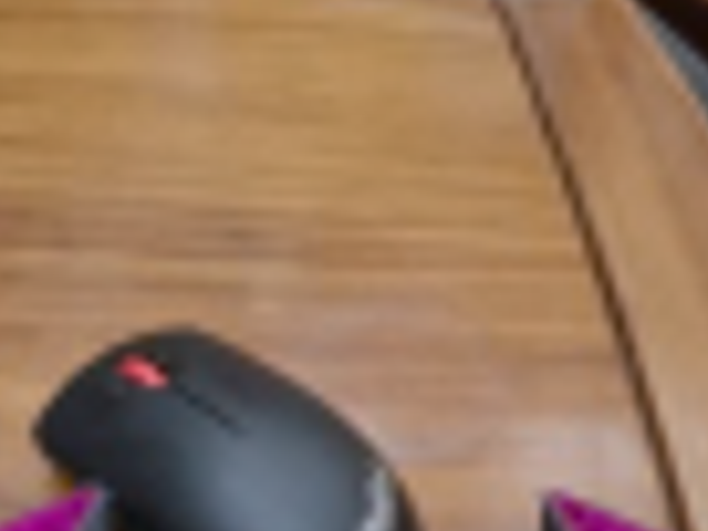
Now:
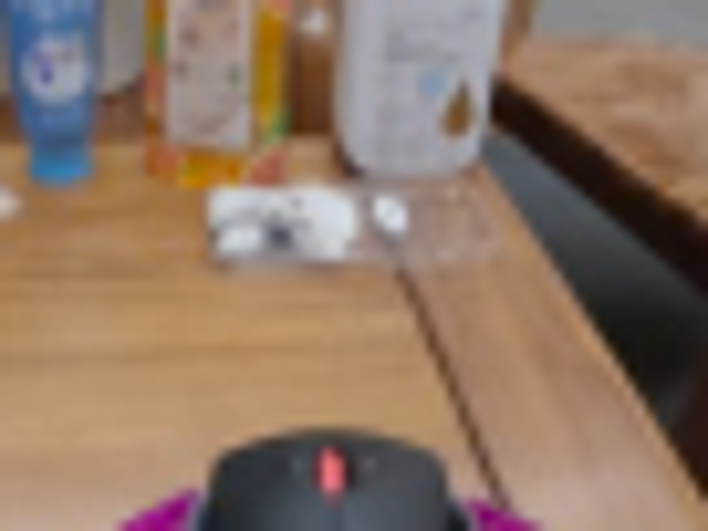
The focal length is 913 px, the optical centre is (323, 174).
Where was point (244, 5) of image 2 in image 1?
out of view
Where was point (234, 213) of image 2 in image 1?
out of view
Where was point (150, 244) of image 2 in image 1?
out of view
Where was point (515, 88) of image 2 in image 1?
out of view
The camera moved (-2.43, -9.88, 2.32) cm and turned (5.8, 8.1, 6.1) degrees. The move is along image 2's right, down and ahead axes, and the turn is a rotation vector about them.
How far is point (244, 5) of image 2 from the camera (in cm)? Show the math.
In image 1: out of view, so can't triangulate
Estimated depth ≈ 47.0 cm
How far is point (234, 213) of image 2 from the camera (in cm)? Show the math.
In image 1: out of view, so can't triangulate
Estimated depth ≈ 47.6 cm
